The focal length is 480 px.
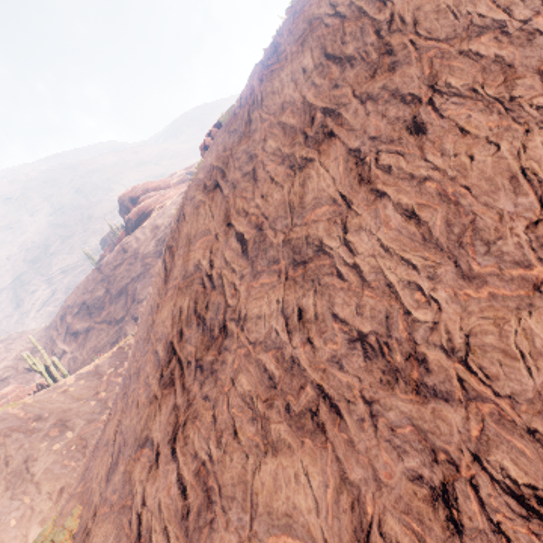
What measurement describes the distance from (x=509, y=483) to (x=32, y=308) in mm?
85186

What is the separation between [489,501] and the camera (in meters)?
3.69

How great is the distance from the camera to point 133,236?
2140 inches

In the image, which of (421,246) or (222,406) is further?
(222,406)

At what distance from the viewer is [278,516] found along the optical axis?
497 centimetres

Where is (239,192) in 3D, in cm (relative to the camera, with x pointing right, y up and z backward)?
(-57, 141, -856)

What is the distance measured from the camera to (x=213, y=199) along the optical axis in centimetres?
938

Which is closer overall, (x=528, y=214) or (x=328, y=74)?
(x=528, y=214)

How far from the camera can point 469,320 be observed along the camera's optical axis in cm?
444

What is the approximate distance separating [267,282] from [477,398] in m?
3.42

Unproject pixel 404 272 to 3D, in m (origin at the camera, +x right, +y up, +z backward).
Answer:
(1.44, -0.01, -5.14)

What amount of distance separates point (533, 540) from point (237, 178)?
6938mm

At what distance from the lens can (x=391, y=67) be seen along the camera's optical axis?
6.32 metres

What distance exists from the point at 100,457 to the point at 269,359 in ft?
18.2

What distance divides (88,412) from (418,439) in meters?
26.4

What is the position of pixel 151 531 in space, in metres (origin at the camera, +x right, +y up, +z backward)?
(-1.50, -3.26, -6.12)

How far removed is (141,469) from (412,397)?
14.6 feet

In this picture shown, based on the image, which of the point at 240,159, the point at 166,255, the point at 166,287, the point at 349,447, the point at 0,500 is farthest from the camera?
the point at 0,500

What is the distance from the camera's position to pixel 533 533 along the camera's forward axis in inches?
135

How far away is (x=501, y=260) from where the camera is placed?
4439 millimetres

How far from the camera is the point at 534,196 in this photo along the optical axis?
444 cm

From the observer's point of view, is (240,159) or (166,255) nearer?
(240,159)

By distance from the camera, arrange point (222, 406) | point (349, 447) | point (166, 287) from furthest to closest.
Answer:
point (166, 287), point (222, 406), point (349, 447)
